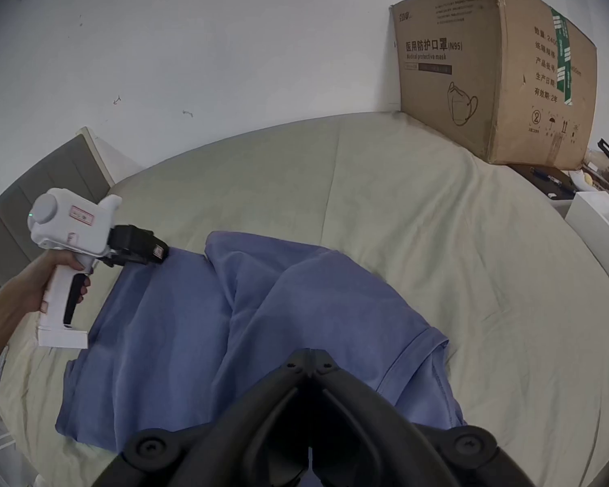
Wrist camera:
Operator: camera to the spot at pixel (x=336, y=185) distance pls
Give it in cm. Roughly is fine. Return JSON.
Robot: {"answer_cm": 40}
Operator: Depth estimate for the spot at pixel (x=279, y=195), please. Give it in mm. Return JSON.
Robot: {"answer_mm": 408}
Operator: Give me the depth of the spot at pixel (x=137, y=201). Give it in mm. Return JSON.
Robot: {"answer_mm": 587}
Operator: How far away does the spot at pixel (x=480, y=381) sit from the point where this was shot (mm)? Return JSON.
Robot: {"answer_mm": 134}
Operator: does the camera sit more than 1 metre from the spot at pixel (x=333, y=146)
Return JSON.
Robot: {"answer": false}
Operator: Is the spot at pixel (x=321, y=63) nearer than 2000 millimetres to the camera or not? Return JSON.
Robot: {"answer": true}
